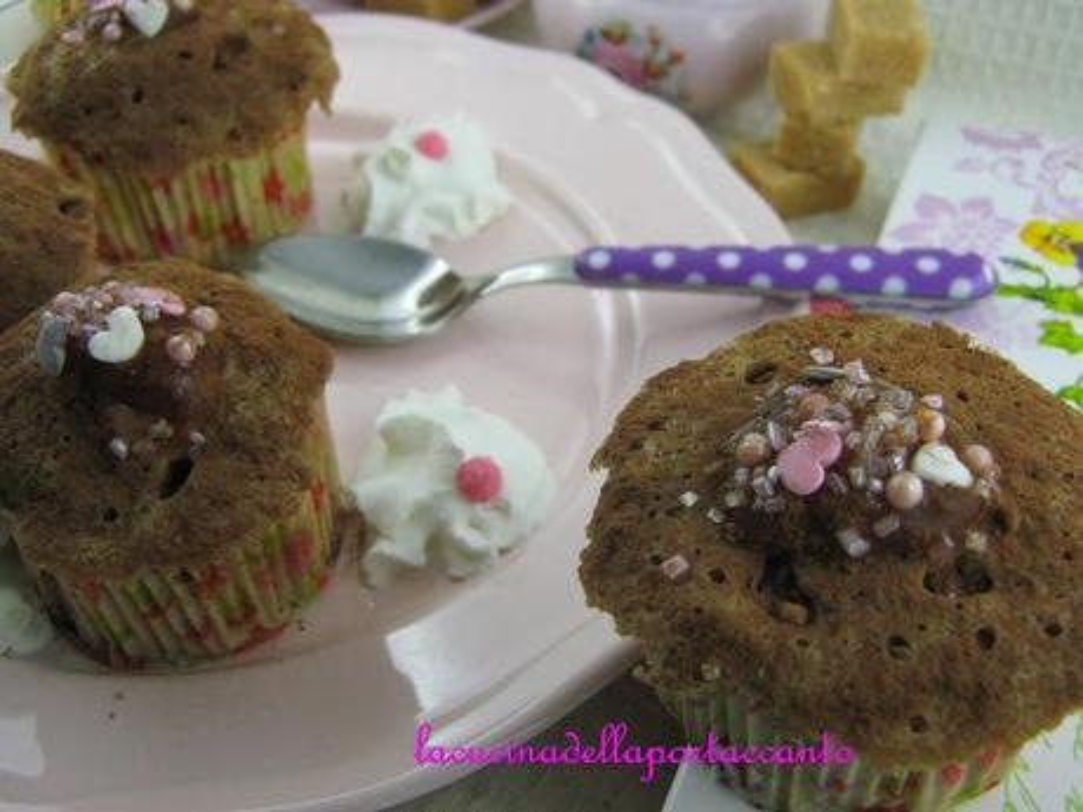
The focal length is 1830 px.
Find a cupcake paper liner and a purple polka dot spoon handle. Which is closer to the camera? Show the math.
Cupcake paper liner: at (825, 777), depth ~ 27.0 cm
Purple polka dot spoon handle: at (796, 274), depth ~ 34.5 cm
Depths: 27.0 < 34.5
Closer: cupcake paper liner
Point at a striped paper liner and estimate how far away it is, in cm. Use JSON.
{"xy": [210, 589], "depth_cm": 29.8}
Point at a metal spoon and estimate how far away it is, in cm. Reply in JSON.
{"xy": [439, 293], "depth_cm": 36.1}
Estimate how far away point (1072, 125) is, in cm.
40.5
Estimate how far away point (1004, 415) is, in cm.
27.6
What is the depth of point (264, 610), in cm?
30.9
